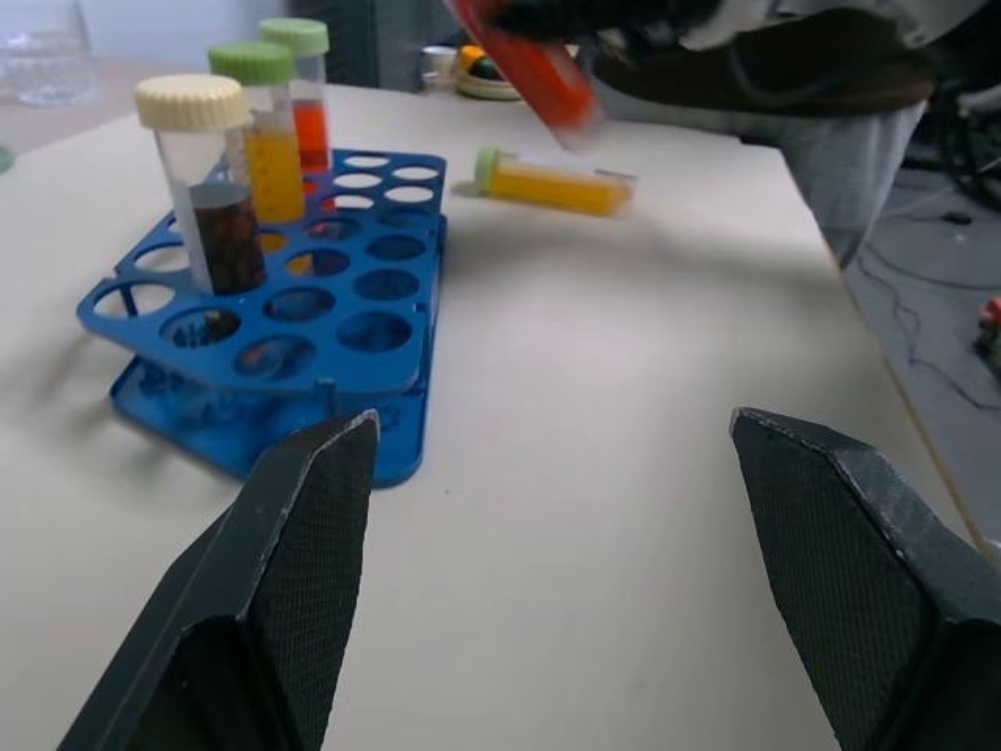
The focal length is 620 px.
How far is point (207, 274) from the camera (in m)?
0.241
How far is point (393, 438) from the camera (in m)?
0.247
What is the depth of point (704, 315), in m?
0.351
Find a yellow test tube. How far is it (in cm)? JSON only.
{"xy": [509, 176], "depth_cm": 46.1}
